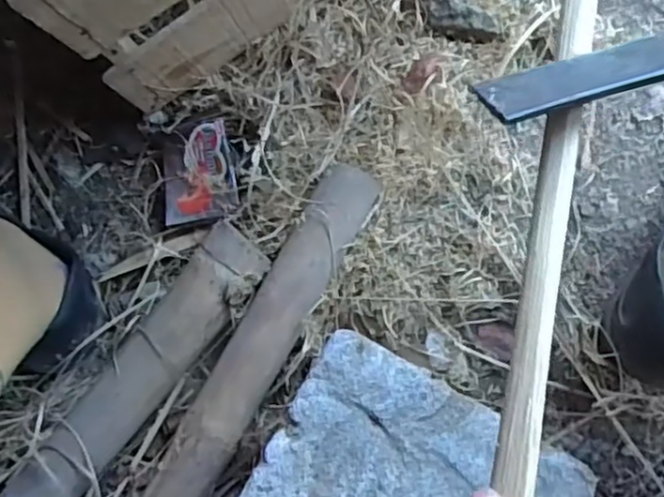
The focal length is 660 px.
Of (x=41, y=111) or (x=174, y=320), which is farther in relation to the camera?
(x=41, y=111)

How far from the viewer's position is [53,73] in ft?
1.891

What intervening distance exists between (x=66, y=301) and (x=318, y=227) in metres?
0.209

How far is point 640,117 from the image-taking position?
52.4 centimetres

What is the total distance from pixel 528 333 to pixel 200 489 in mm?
334

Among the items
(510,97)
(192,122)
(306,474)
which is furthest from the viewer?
(192,122)

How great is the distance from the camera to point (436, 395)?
429 mm

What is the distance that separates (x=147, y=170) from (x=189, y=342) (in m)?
0.167

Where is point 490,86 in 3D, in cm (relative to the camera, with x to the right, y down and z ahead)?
(6.6, -6.7, 27.5)

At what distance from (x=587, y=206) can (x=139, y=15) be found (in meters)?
0.360

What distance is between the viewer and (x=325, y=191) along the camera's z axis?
51.1cm

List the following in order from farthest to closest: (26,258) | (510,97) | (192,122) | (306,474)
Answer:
(192,122) > (26,258) > (306,474) > (510,97)

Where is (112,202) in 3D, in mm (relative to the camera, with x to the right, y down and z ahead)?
(-198, -42, 591)

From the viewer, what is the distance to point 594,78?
10.44 inches

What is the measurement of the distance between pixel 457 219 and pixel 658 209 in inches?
6.10

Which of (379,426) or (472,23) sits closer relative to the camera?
(379,426)

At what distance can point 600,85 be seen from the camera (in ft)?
0.869

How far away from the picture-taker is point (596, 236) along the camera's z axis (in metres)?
0.521

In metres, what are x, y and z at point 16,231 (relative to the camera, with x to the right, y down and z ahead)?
(-0.245, -0.013, 0.508)

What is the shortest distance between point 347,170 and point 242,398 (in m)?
0.192

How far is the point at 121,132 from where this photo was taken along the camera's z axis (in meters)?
0.583

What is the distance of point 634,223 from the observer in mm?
518

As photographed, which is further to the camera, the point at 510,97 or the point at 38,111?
the point at 38,111
